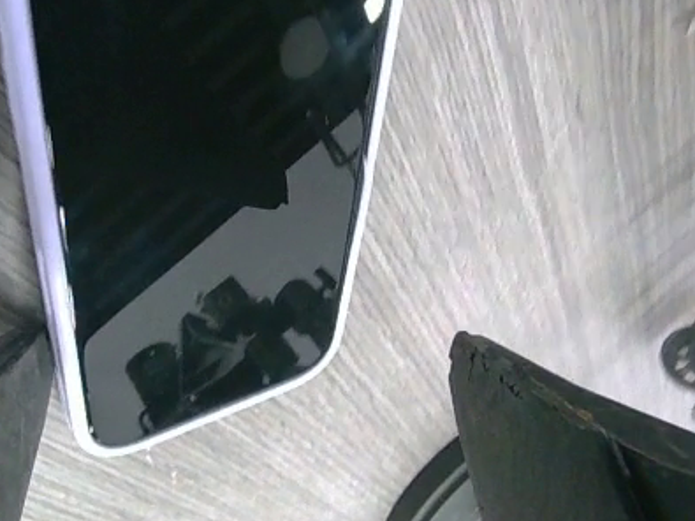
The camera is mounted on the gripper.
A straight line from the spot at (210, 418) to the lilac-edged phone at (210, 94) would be 90 millimetres long.
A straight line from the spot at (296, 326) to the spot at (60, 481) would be 75 millimetres long.
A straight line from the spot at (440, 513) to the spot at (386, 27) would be 226 millimetres long.
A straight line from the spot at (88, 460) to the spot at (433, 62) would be 134 millimetres long.
